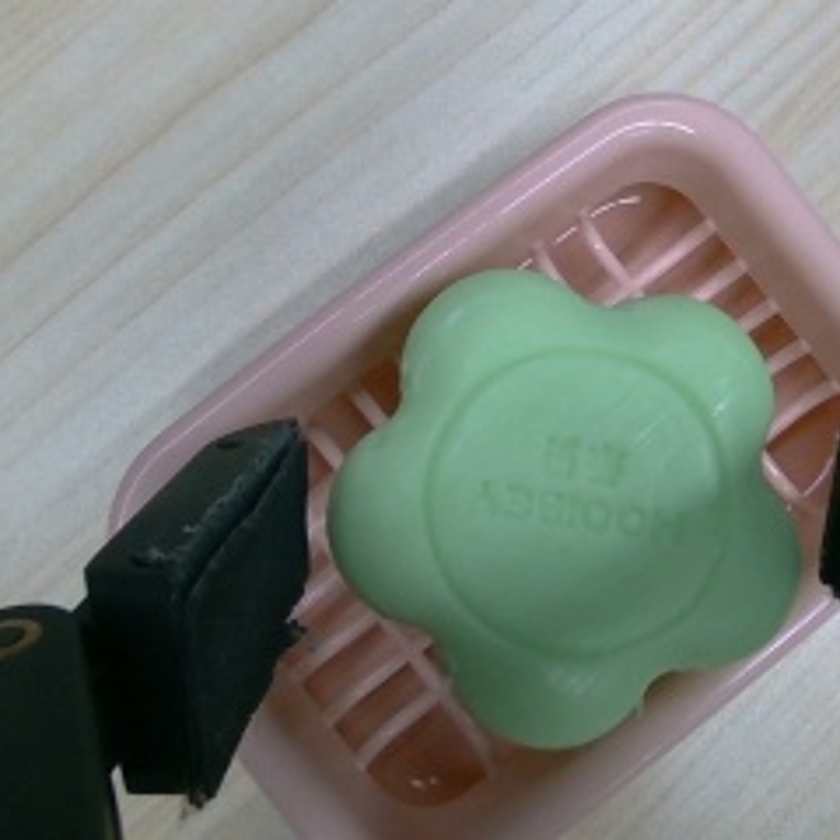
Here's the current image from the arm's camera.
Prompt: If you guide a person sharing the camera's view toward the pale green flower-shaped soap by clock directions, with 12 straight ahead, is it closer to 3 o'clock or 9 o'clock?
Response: 3 o'clock

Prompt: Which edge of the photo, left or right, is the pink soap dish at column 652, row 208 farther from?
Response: Left

